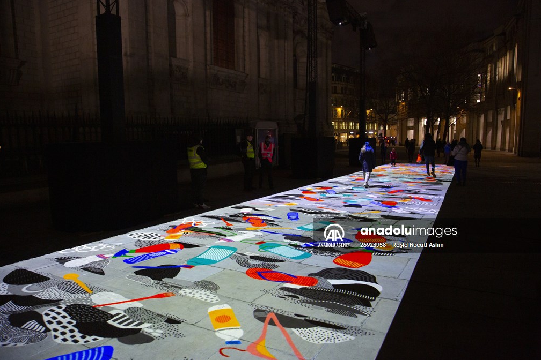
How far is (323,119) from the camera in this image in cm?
3933

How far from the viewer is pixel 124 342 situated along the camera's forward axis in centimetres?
331

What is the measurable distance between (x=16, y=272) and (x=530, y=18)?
134 ft

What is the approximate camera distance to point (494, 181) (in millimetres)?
15356

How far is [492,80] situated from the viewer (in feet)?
161

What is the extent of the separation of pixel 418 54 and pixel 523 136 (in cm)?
1196

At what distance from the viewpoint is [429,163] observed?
17.5 meters

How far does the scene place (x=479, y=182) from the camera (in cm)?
1489

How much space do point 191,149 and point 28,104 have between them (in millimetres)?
13237

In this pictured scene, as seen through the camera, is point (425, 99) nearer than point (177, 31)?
No

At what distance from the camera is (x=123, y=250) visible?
6214mm

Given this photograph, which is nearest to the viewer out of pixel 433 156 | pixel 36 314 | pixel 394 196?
pixel 36 314

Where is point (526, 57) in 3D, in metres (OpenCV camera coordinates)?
(22.87, -10.97, 33.37)

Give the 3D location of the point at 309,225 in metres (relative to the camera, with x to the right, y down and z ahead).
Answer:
(0.81, 0.95, 7.82)

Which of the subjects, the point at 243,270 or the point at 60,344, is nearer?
the point at 60,344

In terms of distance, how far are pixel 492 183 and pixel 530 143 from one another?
79.0ft

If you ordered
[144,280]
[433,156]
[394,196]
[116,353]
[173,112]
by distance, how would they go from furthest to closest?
1. [173,112]
2. [433,156]
3. [394,196]
4. [144,280]
5. [116,353]

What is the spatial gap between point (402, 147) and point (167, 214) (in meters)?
59.4

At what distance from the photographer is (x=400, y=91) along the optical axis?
135ft

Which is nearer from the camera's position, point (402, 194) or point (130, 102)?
point (402, 194)

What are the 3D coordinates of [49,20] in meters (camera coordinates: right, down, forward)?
(-11.28, -8.15, 19.13)

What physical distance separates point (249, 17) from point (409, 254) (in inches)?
1008

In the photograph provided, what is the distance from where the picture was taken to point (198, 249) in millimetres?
6211
